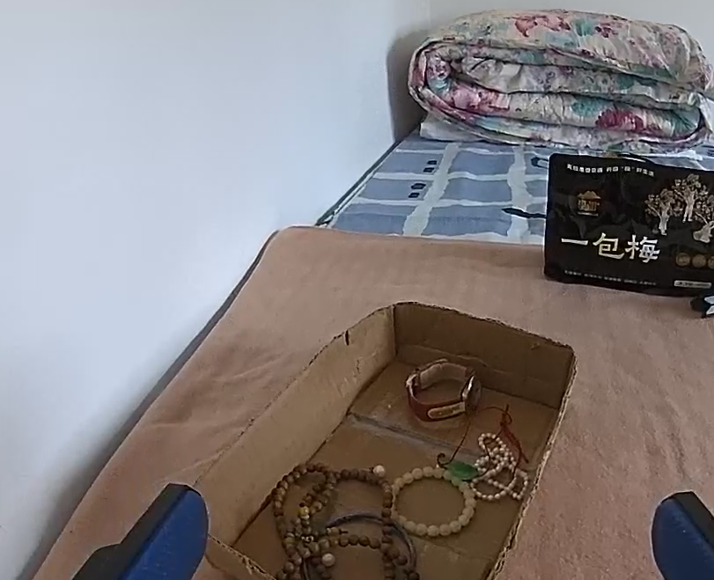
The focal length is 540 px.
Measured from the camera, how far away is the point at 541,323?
52.8 cm

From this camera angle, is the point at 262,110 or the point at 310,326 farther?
the point at 262,110

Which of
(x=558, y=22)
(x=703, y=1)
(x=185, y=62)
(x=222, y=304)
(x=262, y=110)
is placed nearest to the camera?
(x=185, y=62)

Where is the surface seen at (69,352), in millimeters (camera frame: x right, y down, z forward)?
(-233, 45, 393)

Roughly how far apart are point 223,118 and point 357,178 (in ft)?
1.589

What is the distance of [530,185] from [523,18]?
0.470 m

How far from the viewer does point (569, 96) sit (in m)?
1.129

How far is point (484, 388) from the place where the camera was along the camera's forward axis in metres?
0.442

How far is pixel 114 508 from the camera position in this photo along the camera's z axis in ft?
1.173

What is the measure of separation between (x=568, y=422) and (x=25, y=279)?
431mm

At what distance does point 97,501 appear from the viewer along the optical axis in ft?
1.190

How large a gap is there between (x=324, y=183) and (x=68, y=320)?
571mm

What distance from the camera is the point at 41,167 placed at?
0.349m

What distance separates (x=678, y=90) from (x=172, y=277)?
112.4cm

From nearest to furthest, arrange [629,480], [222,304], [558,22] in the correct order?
[629,480] < [222,304] < [558,22]

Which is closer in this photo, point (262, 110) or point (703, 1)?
point (262, 110)

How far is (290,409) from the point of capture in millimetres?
373

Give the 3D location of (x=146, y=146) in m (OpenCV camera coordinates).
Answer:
(-0.196, -0.134, 0.465)

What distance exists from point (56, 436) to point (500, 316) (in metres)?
0.434

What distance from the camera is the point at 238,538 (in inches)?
12.81

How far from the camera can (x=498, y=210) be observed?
0.811 metres

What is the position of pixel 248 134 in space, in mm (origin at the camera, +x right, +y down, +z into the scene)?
(-135, -191, 640)

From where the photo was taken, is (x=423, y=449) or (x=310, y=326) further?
(x=310, y=326)
